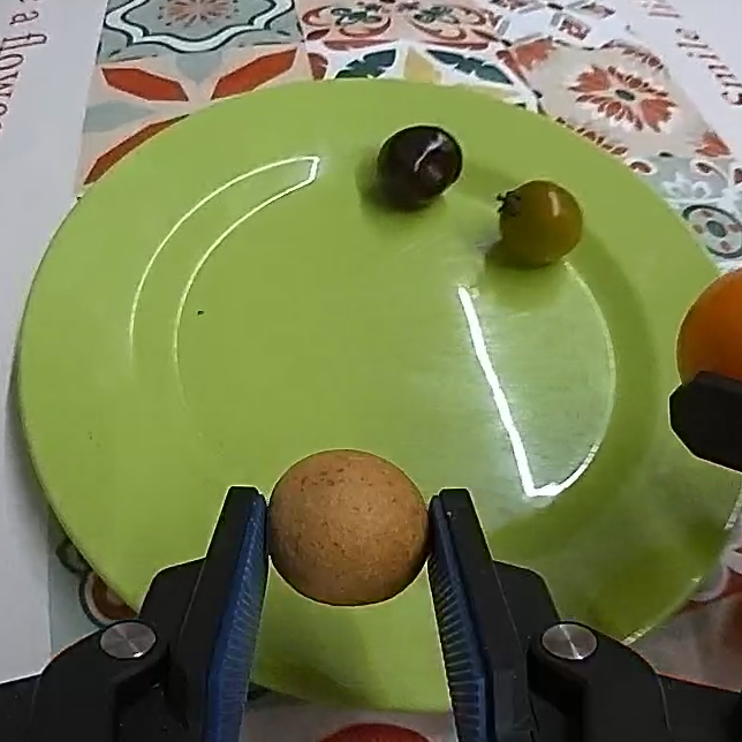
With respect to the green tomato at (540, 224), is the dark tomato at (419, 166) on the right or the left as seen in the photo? Left
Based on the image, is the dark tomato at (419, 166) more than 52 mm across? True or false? False
